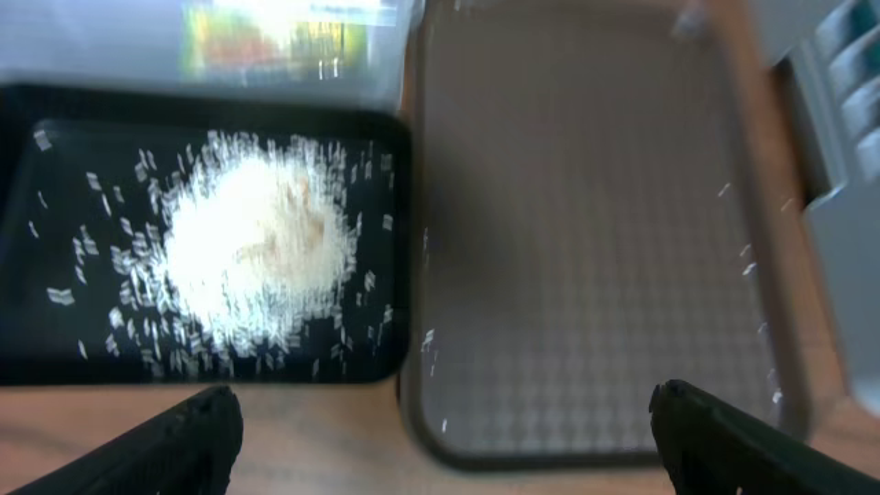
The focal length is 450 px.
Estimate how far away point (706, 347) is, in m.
0.335
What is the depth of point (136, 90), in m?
0.292
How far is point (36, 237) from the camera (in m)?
0.285
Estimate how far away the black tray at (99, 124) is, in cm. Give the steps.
Actual span ≈ 18.6 cm
Edges: (205, 99), (205, 380)
Span in the image = 380 − 99 = 281 px
Depth = focal length × actual span / span in the image = 450 × 18.6 / 281 = 29.8 cm
